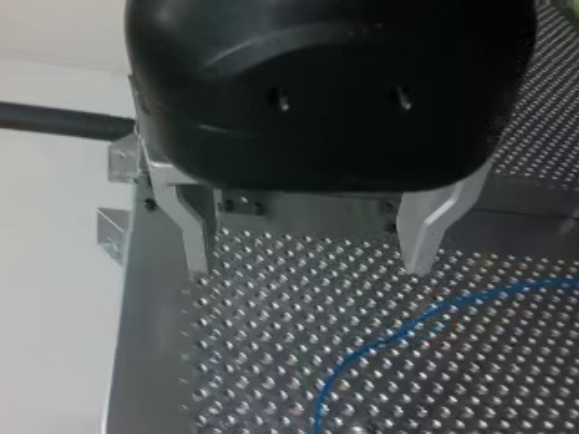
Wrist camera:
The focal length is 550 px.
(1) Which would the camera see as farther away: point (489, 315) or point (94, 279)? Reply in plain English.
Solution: That's point (489, 315).
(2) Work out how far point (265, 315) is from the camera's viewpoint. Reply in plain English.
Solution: The depth is 45.3 centimeters.
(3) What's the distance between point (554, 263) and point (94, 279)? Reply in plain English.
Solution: Around 46.2 centimeters, point to point.
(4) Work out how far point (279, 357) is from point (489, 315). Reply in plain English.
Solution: My estimate is 21.3 centimeters.
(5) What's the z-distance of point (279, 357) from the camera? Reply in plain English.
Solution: Close to 42.7 centimeters.
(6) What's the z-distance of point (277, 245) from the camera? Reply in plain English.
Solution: I'd say 51.2 centimeters.
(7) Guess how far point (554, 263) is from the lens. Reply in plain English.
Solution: The depth is 59.1 centimeters.
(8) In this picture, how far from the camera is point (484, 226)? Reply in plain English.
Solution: 60.3 centimeters or so.
